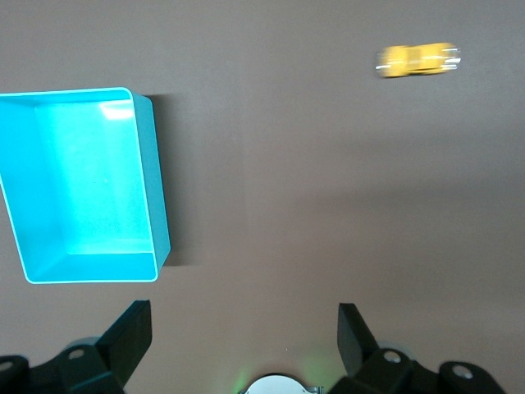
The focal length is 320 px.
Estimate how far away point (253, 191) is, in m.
0.606
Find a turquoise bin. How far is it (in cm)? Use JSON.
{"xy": [80, 180], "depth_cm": 61.2}
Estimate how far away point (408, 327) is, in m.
0.668
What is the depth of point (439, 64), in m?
0.535
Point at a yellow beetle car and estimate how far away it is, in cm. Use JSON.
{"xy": [399, 61], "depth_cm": 53.3}
